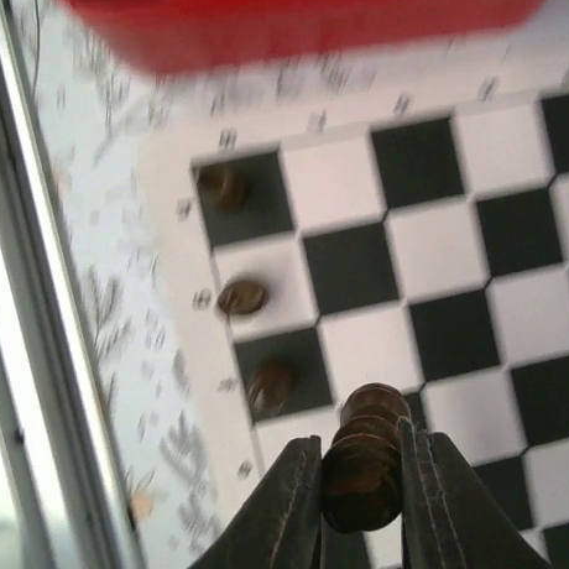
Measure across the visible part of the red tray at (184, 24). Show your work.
Actual size ≈ 15.8 cm
Edge pixels: (89, 24), (510, 24)
Size in the image = 510 - 89 = 421 px
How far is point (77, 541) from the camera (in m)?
0.219
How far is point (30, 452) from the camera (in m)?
0.215
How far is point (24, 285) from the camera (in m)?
0.214
